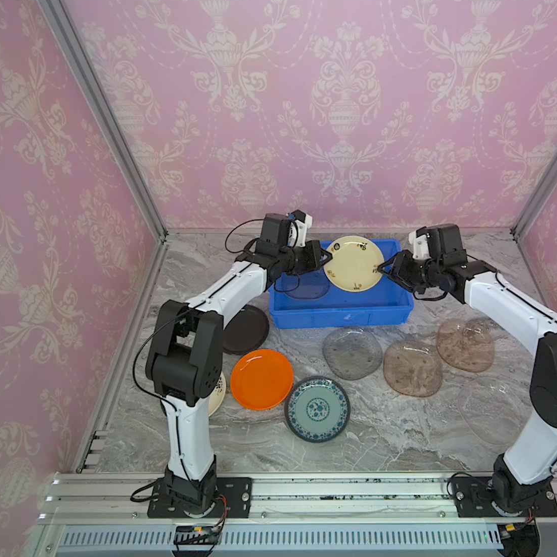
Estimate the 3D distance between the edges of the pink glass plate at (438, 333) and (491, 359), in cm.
14.3
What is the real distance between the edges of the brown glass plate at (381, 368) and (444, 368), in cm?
15.4
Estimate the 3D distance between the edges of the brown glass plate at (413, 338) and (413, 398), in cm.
15.3
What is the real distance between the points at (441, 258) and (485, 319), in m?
0.405
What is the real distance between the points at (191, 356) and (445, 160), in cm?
87.5
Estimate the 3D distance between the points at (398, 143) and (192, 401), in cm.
81.9
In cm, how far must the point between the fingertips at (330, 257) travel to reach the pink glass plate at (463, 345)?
41.7
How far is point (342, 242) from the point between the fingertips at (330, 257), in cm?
4.9
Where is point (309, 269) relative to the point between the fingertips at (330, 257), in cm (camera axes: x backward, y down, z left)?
9.0, 3.1, 5.1
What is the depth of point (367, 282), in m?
0.898
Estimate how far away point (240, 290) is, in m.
0.633
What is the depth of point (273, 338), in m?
0.991
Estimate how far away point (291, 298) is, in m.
1.038
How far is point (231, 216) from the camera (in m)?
1.228
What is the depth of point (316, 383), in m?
0.899
